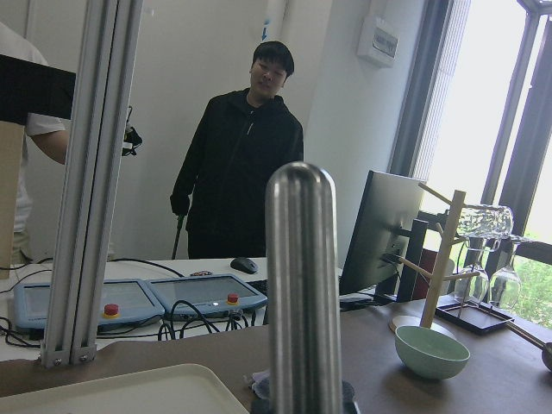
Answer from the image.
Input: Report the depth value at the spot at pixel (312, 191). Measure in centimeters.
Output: 10.9 cm
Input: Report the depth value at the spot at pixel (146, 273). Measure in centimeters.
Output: 121.3 cm
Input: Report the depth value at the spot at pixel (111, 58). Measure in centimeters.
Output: 50.8 cm
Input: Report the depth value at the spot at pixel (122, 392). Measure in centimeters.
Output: 52.5 cm
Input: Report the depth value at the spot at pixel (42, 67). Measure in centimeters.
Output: 99.1 cm
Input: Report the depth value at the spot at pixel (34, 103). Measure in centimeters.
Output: 99.7 cm
